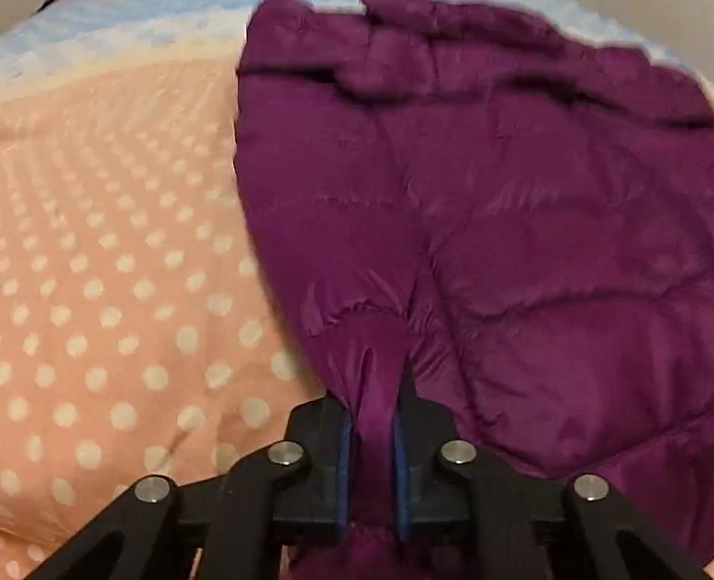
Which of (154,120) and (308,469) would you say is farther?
(154,120)

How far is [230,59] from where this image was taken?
1.150ft

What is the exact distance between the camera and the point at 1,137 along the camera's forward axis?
0.831ft

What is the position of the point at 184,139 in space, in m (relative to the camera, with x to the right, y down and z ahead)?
(-0.110, -0.093, 0.247)

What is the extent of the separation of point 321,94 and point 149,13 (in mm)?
503

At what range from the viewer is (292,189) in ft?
0.609

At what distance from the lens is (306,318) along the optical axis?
0.454ft

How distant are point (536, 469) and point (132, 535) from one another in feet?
0.374

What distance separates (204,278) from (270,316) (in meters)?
0.034

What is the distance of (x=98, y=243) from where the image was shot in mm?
177

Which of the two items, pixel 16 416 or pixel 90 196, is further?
pixel 90 196

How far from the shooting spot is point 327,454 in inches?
3.29

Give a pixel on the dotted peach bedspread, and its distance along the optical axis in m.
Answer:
[30,304], 0.149 m

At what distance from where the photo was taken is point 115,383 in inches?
5.25

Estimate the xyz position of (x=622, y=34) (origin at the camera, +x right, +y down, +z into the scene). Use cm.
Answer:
(52.9, -49.7, 63.1)

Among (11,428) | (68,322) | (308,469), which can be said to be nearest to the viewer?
(308,469)

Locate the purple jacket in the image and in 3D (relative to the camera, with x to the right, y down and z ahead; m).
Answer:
(538, 220), at (0.084, -0.031, 0.186)

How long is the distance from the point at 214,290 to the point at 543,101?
0.254 meters

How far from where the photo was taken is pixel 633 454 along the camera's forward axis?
0.396ft
